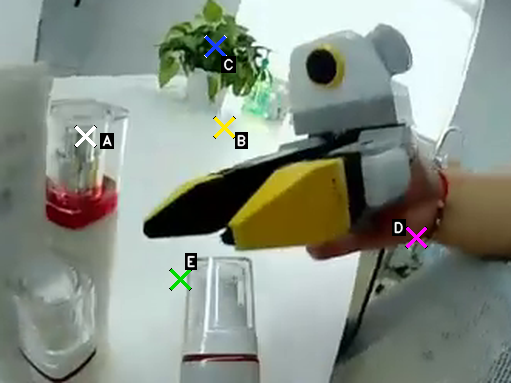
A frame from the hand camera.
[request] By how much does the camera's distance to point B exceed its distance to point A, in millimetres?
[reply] It's 795 millimeters farther away.
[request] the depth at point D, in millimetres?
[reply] Maybe 231 millimeters.
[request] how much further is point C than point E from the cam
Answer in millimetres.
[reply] Something like 673 millimeters.
